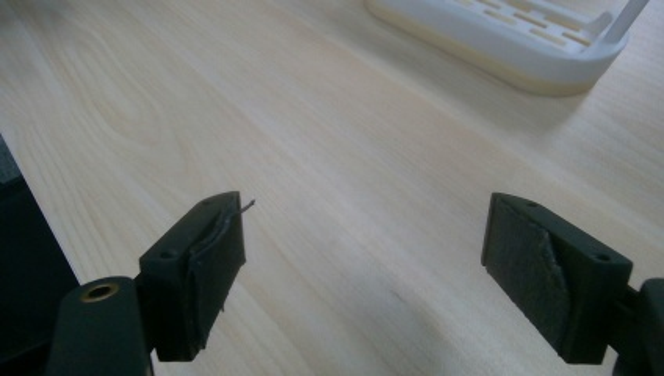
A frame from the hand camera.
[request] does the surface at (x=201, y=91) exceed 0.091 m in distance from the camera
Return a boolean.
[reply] True
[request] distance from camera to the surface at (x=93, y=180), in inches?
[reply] 6.9 in
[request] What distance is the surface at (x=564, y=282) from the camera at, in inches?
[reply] 2.7 in
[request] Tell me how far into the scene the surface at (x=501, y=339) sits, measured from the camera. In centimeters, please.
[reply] 12.8 cm
